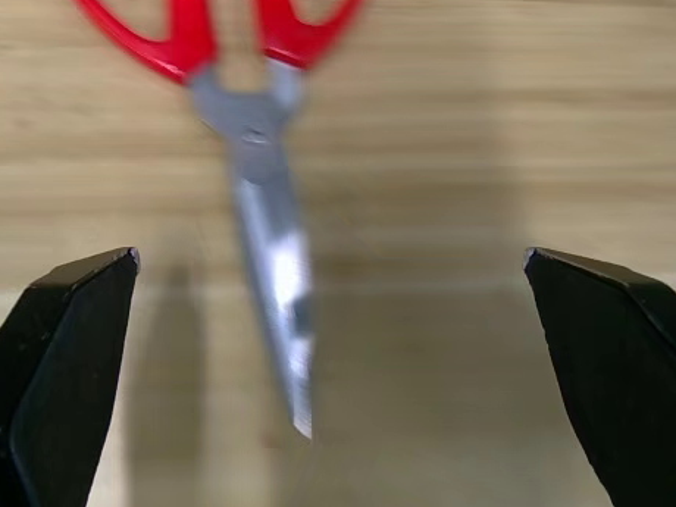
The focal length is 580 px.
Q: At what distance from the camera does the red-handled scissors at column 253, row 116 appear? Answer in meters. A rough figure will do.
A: about 0.14 meters
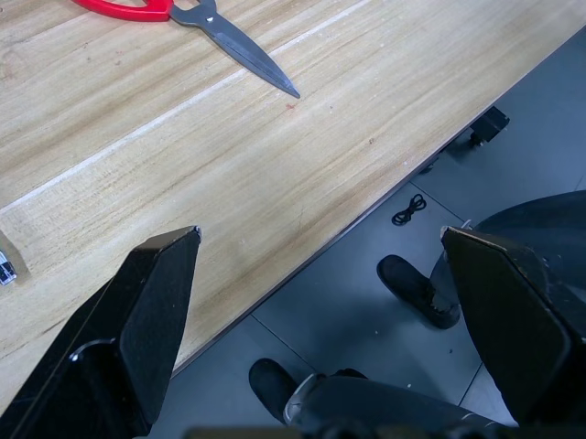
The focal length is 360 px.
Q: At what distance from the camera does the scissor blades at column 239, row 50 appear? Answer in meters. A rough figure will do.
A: about 0.22 meters
